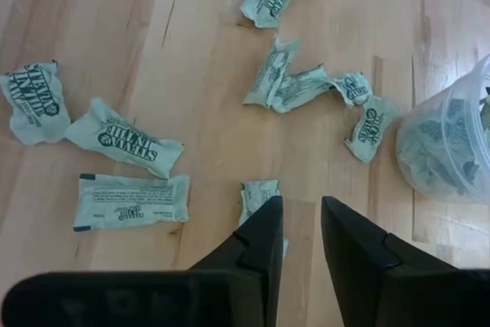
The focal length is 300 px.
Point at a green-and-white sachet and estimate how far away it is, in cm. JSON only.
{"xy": [31, 85], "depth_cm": 15.9}
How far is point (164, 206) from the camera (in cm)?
17.2
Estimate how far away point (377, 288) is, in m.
0.06
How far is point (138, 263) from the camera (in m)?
0.17
